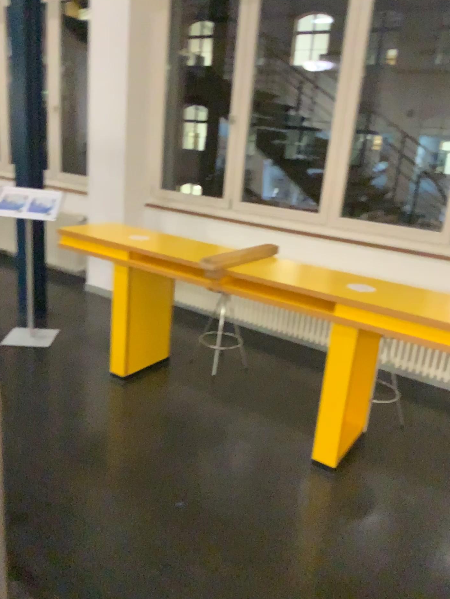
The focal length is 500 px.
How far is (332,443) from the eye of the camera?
2.47 meters

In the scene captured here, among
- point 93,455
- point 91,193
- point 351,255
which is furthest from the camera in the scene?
point 91,193

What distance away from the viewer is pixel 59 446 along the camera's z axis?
2482 mm

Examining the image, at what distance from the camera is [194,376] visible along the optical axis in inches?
132

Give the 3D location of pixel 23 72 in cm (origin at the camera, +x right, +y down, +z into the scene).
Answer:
(-146, -165, 363)

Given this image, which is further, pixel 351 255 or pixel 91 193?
pixel 91 193

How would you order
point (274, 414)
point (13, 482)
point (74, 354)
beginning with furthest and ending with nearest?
point (74, 354) → point (274, 414) → point (13, 482)

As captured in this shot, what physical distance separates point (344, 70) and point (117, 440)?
115 inches

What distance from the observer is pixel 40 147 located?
3.82m

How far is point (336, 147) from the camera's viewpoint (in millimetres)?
3689

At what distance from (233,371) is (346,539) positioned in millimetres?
1570

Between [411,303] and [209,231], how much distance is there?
2.45 meters

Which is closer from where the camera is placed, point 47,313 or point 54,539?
point 54,539

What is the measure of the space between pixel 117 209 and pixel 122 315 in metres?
1.79

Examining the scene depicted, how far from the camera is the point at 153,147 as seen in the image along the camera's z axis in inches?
180

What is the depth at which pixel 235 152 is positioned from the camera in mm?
4175

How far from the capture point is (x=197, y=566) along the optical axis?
185 centimetres

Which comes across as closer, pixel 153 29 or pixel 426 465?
pixel 426 465

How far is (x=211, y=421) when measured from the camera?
2826 mm

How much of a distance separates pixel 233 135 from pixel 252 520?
3068mm

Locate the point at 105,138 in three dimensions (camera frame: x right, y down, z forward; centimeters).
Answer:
(-106, -143, 443)

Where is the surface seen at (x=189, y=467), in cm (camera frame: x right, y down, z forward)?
(-17, 80, 241)

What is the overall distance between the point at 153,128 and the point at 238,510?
347cm
